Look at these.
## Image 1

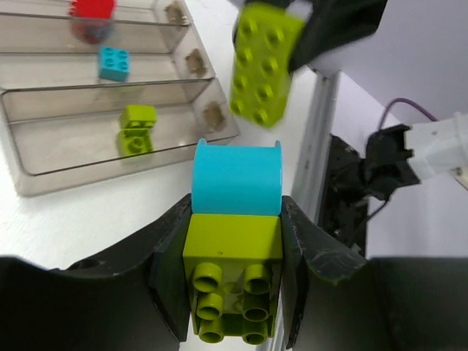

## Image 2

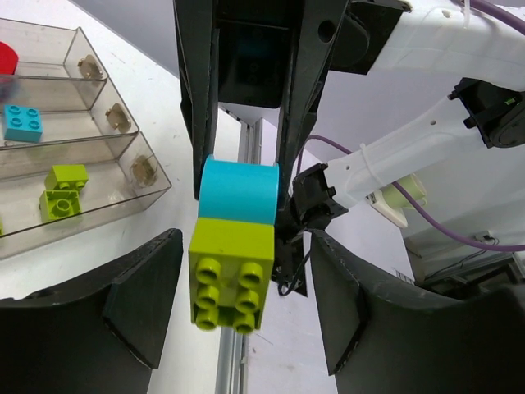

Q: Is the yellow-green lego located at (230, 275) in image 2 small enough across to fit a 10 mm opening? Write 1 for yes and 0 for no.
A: 0
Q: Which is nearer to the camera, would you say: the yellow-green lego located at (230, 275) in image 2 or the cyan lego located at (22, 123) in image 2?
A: The yellow-green lego.
